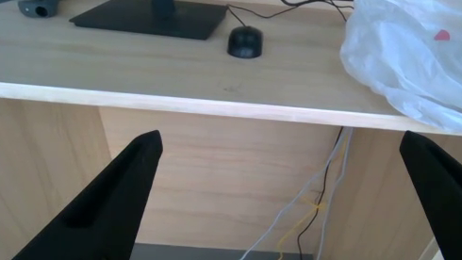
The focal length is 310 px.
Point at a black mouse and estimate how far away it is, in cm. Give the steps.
Location: (245, 43)
Edges: (228, 42), (262, 42)
Size in pixels = 262 - 228 = 34 px
True size ≈ 4.9 cm
Depth = focal length * true size / size in pixels = 310 * 4.9 / 34 = 44.7 cm
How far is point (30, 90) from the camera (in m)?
0.356
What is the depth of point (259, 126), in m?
0.892
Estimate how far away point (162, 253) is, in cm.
117.1
